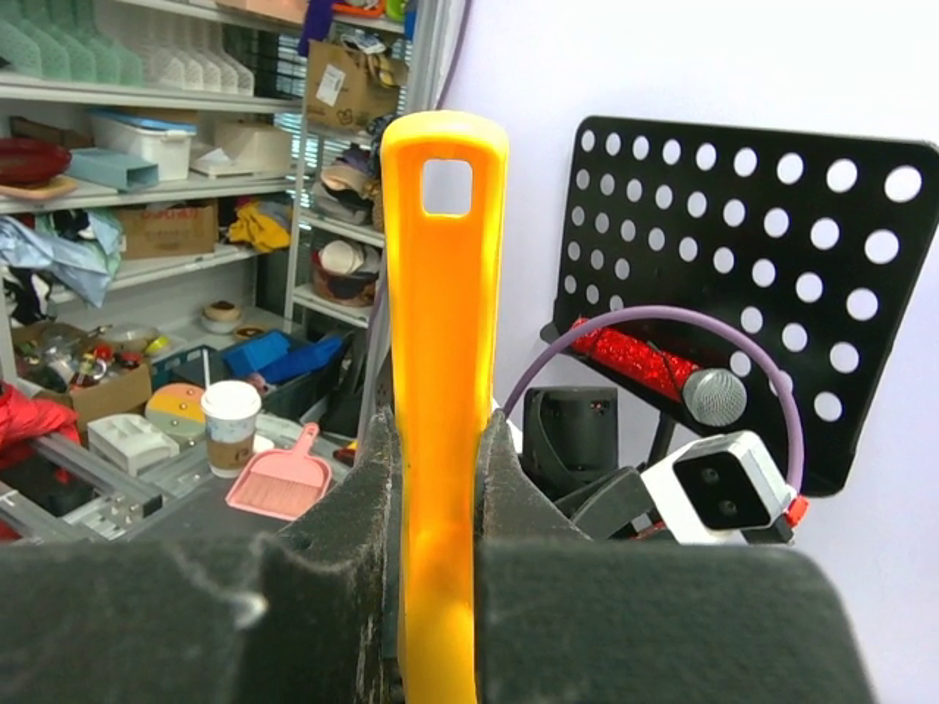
Query: how long is the cup actually, not in the image
Result: My estimate is 16.1 cm.
Query: Judging by the image, how wide do you think the cup is?
Result: I'd put it at 7.3 cm.
Query: Farther one, the cup or the yellow-orange scoop?
Result: The cup sits farther back.
Query: What distance is the pink dustpan from the camera at?
Result: Somewhere near 95.0 cm.
Query: How much is the distance from the yellow-orange scoop at 445,257 to the pink dustpan at 282,483?
Result: It's about 92.5 cm.
